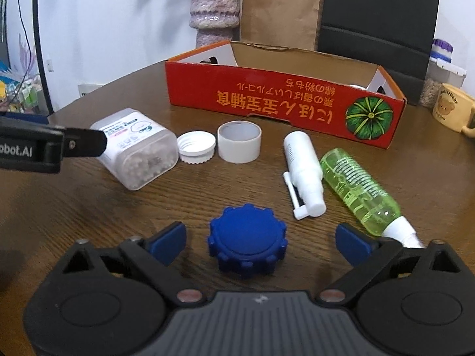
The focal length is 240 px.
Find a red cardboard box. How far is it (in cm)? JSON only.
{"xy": [307, 89], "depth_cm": 27.7}
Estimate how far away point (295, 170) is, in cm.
20.9
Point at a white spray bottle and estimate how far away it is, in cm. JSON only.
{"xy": [304, 175], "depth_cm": 20.0}
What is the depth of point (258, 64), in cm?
50.0
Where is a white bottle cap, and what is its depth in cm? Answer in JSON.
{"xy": [196, 145], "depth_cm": 23.5}
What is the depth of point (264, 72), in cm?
27.9
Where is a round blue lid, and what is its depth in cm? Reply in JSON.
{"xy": [247, 241], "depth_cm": 14.5}
